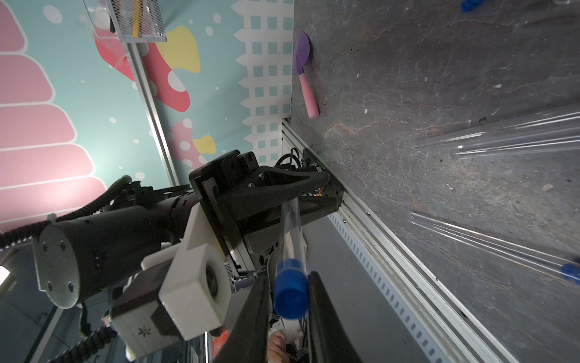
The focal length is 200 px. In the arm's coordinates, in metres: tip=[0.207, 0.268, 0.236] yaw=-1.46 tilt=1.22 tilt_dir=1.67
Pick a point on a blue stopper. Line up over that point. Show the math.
Blue stopper: at (293, 290)
Going straight down, the gripper lands at: (553, 198)
Gap right in the image ≈ 0.010 m, after correcting for the viewing angle (in raw pixels, the point is left of the landing spot)
Gap up in the image ≈ 0.014 m, after correcting for the viewing angle (in raw pixels, the point is below the landing spot)
Image right, in the arm's axes = (cos(yaw), sin(yaw)) = (cos(-1.46), sin(-1.46)) = (0.111, -0.994)
Image up, in the arm's axes = (-sin(yaw), cos(yaw)) = (0.994, 0.111)
Move = gap right · image right + gap up · image up = 0.010 · (0.111, -0.994) + 0.014 · (0.994, 0.111) = (0.015, -0.008) m
Target = tip + move = (0.207, 0.268) + (0.015, -0.008) = (0.222, 0.260) m
Distance to move = √(0.015² + (-0.008)²) = 0.017 m
Lined up before the move (within 0.02 m)? 0.017 < 0.02, so yes
